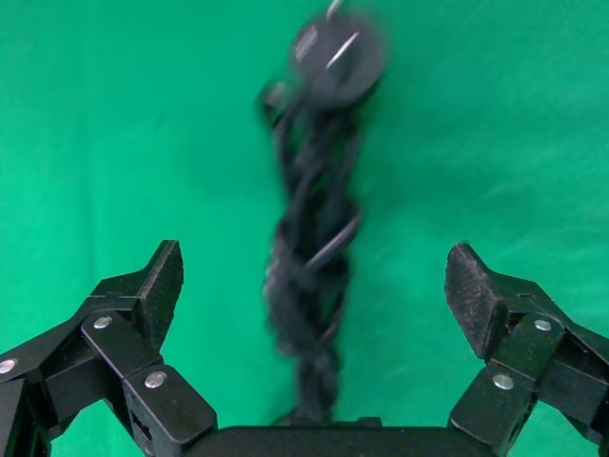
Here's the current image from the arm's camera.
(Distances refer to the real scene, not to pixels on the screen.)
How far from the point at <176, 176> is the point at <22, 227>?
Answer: 4.6 in.
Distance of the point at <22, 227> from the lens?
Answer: 9.9 in.
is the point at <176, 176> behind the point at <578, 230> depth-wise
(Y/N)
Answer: Y.
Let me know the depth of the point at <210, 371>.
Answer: 9.5 in.
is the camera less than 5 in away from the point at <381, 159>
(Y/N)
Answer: N.
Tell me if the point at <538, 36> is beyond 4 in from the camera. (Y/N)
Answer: Y.
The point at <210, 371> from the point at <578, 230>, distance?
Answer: 7.9 in.
